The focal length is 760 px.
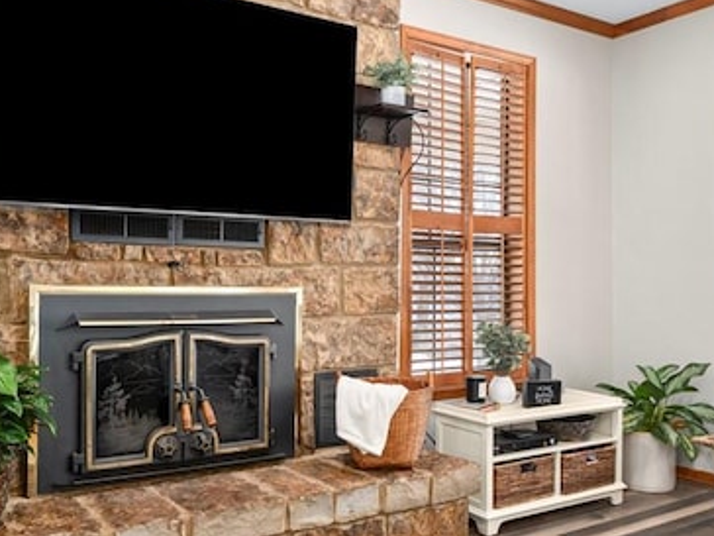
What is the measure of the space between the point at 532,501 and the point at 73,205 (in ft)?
7.85

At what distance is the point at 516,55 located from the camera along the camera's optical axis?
14.3 ft

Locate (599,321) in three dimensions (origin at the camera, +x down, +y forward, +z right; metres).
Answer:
(0.33, 4.73, 1.50)

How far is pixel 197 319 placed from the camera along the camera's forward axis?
299 cm

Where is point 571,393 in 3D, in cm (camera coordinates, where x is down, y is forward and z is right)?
(66, 402, 113)

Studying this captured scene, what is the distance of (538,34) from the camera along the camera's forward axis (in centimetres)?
447

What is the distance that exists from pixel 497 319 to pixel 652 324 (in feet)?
3.27

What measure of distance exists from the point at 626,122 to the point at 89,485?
3.73 meters

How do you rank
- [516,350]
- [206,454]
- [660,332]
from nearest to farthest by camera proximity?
[206,454], [516,350], [660,332]

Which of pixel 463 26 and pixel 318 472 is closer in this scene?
pixel 318 472

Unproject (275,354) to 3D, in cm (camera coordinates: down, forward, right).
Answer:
(36, 318, -34)

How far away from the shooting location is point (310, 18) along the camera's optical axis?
3.18 metres

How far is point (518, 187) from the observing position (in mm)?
4389

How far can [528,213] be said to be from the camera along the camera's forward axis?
4.39 metres

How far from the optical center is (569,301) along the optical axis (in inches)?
181

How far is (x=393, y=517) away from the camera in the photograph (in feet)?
9.68

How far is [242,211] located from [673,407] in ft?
8.72

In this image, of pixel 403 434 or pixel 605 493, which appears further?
pixel 605 493

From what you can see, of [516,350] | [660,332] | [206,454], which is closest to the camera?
[206,454]

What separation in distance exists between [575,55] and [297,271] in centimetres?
247

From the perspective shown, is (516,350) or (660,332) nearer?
(516,350)

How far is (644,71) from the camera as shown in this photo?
15.3 ft

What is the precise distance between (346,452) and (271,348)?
590 mm
